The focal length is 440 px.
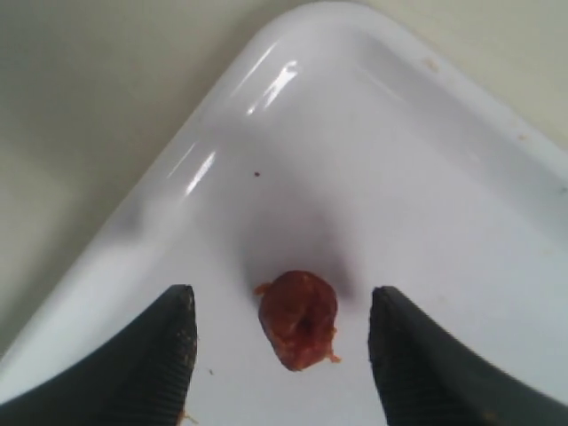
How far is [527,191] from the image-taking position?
12.9 cm

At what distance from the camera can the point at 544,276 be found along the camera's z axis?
129mm

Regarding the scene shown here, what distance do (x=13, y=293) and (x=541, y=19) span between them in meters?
0.21

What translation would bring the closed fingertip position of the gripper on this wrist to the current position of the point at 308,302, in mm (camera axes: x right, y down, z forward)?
(8, -2, 4)

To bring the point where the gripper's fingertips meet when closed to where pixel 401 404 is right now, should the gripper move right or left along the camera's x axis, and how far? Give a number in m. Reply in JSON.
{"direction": "right", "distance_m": 0.026}

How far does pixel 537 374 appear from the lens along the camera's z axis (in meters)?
0.13

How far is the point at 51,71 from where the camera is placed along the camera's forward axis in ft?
0.56

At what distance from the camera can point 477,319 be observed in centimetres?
13.3

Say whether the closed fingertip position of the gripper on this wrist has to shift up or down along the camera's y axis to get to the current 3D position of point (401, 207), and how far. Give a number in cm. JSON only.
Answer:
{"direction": "up", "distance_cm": 2.8}

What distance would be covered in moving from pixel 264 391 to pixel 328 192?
71mm

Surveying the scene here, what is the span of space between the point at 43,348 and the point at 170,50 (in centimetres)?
12.0

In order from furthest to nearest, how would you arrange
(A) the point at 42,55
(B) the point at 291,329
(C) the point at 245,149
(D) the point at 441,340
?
(A) the point at 42,55, (C) the point at 245,149, (B) the point at 291,329, (D) the point at 441,340

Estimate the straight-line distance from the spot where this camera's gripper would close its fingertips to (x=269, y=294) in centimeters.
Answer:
1.3

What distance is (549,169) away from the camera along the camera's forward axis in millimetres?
126

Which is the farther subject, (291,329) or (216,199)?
(216,199)

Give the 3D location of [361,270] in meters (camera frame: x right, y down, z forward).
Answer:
(0.025, 0.024, 0.140)

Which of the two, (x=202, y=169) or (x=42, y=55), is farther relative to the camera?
(x=42, y=55)

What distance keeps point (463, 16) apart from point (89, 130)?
13.6 centimetres

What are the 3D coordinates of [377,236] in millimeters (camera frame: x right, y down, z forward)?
(30, 13, 139)

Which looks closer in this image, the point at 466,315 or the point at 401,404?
the point at 401,404

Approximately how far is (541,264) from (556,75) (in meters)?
0.06

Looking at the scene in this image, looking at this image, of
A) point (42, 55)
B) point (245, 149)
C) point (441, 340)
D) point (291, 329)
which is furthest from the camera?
point (42, 55)

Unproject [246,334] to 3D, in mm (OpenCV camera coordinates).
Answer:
(-12, 47, 149)

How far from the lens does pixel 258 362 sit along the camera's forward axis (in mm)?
148

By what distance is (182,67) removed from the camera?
15.7 centimetres

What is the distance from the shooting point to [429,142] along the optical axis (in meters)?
0.14

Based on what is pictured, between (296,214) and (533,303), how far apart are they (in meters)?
0.07
